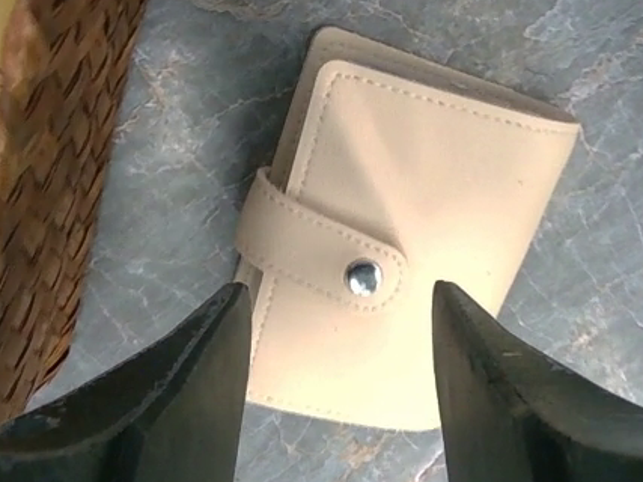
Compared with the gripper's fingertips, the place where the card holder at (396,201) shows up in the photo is higher.
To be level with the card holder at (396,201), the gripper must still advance 3 cm.
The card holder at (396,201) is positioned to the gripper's right.
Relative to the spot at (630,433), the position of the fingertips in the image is higher.
